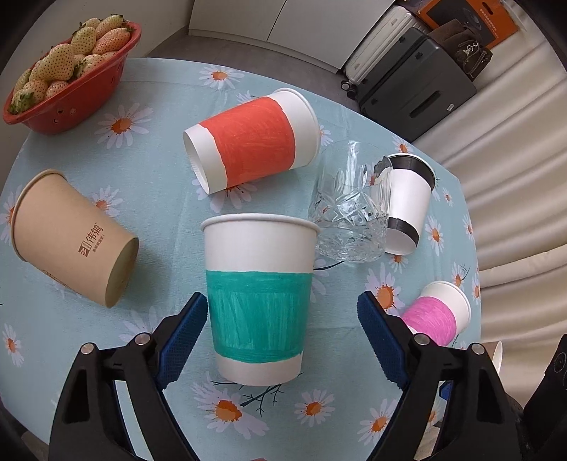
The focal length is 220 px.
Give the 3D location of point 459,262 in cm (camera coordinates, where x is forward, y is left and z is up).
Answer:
(30.3, -31.9, -4.5)

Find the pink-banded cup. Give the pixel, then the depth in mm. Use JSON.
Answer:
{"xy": [437, 316], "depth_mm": 161}

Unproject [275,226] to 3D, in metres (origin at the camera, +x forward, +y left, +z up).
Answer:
(0.107, 0.004, 0.005)

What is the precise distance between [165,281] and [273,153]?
122mm

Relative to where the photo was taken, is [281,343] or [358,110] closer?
[281,343]

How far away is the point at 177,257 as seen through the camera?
0.494 feet

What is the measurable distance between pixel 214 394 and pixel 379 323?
0.133m

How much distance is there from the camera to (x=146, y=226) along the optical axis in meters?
0.147

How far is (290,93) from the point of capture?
149mm

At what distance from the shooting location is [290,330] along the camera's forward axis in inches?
4.25

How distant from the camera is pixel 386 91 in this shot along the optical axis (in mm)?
788

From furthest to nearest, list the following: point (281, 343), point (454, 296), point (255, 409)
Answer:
1. point (454, 296)
2. point (255, 409)
3. point (281, 343)

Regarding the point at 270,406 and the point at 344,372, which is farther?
the point at 344,372

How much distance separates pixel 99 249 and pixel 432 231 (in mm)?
385

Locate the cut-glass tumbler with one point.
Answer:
(348, 220)

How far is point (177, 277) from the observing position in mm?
147

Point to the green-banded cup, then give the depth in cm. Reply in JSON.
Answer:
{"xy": [258, 297], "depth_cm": 10.1}

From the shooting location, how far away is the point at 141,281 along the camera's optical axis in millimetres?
135

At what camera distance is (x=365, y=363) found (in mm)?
182

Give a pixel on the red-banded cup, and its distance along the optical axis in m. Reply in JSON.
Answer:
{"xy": [253, 140], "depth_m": 0.138}

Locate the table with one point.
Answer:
[70,319]

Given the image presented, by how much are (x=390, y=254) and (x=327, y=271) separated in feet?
0.301

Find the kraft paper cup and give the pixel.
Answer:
(73, 238)
